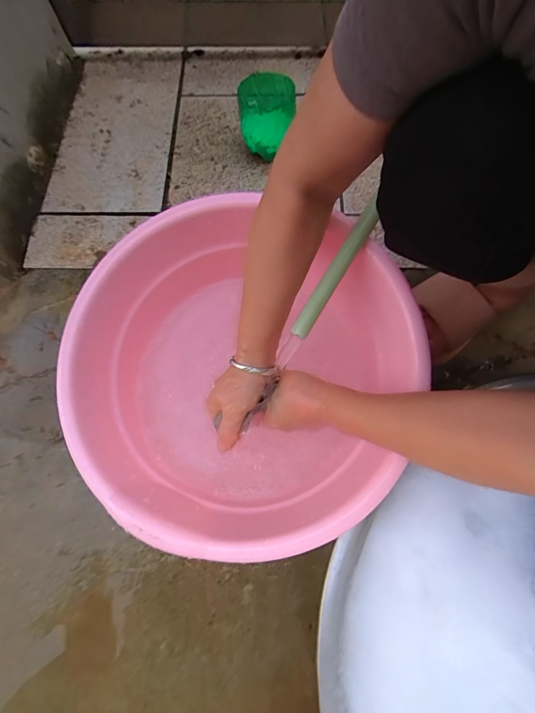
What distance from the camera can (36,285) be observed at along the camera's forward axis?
1.800 ft

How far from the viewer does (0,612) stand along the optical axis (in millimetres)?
456

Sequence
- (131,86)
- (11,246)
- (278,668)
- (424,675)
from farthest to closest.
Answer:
(131,86)
(11,246)
(278,668)
(424,675)

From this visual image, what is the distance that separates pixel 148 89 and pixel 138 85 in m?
0.027

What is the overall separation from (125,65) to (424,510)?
3.338ft

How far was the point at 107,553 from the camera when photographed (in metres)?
0.478

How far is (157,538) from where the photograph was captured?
12.62 inches

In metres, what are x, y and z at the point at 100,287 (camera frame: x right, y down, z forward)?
(-0.194, -0.080, 0.392)

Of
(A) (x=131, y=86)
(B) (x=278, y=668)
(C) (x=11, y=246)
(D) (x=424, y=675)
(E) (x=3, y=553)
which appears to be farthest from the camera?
(A) (x=131, y=86)

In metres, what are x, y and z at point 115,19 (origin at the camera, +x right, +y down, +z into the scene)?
(-0.308, -0.681, 0.680)

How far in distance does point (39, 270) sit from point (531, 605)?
2.552 ft

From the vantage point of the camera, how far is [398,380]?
1.294ft

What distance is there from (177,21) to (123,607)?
106.3 cm

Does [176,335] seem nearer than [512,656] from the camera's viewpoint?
No

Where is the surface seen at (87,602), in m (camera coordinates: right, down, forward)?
(-0.246, 0.336, 0.460)

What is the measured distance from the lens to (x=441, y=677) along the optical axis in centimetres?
30.0

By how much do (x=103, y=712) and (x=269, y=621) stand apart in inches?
9.24

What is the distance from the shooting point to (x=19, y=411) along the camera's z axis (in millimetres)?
536

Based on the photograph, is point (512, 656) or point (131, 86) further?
point (131, 86)

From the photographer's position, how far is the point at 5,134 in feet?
1.742

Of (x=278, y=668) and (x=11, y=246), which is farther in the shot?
(x=11, y=246)

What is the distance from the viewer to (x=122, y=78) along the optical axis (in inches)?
28.50

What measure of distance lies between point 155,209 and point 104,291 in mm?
253
